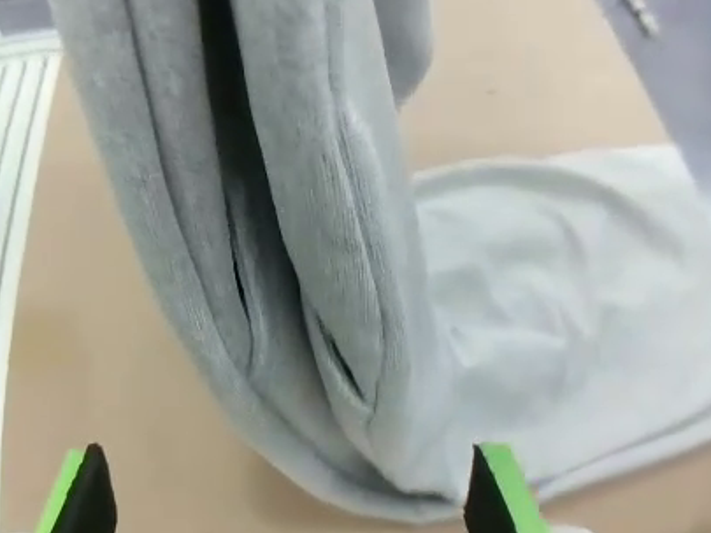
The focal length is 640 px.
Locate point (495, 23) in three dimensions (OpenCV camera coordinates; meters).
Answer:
(0.152, -0.257, 0.632)

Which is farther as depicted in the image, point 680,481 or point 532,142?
point 532,142

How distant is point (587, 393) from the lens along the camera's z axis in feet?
1.43

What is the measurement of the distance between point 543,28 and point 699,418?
0.43m

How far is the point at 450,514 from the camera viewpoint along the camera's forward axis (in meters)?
0.38

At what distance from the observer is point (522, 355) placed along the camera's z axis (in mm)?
447

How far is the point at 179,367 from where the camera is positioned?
1.354 ft

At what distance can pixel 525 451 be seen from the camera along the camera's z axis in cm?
41.1

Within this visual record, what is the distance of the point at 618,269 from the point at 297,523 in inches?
12.63

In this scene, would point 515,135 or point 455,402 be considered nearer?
point 455,402

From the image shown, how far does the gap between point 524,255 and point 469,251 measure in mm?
45

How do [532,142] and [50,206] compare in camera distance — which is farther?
[532,142]

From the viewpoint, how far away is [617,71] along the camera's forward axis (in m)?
0.62

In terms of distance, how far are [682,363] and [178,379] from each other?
380mm

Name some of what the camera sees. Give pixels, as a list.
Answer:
- pants [267,177]

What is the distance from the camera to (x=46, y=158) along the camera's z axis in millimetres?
485

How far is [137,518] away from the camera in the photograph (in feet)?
1.18

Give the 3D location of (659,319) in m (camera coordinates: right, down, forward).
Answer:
(0.246, 0.041, 0.473)
